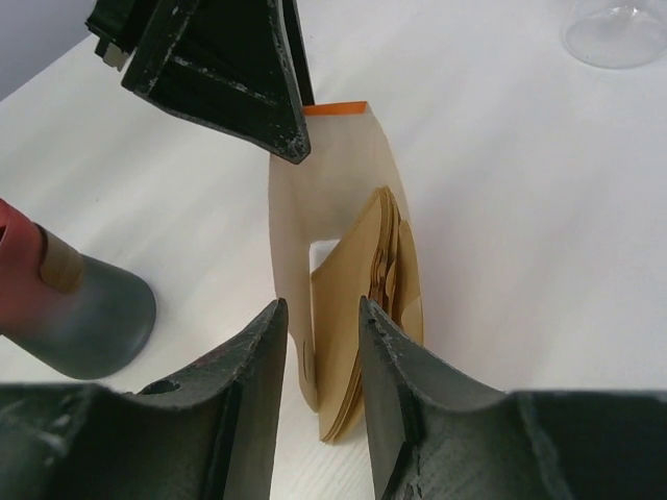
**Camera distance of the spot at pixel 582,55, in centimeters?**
The spot at pixel 582,55 sits 37.4cm from the camera.

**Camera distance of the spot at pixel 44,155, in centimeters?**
The spot at pixel 44,155 sits 47.1cm from the camera.

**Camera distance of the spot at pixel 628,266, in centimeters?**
The spot at pixel 628,266 sits 27.2cm from the camera.

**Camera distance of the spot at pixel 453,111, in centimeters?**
The spot at pixel 453,111 sits 37.3cm from the camera.

